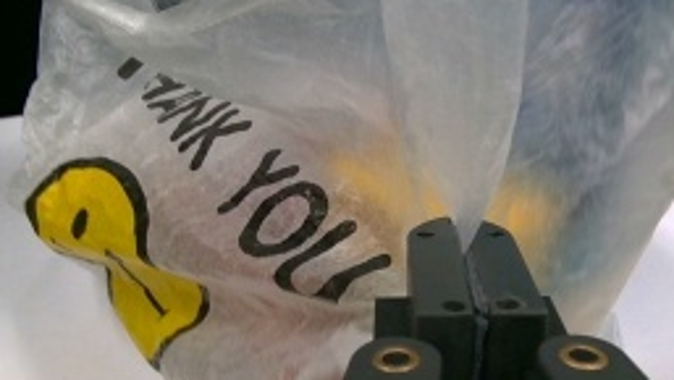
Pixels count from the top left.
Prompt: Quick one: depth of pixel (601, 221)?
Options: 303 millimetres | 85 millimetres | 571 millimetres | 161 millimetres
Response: 161 millimetres

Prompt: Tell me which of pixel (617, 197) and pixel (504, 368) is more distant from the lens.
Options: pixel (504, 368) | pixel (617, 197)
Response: pixel (617, 197)

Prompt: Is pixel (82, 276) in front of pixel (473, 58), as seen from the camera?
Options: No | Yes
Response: No

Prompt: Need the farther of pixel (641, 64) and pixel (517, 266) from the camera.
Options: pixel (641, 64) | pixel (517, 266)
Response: pixel (641, 64)

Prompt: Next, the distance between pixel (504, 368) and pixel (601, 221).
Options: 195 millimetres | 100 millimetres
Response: 100 millimetres

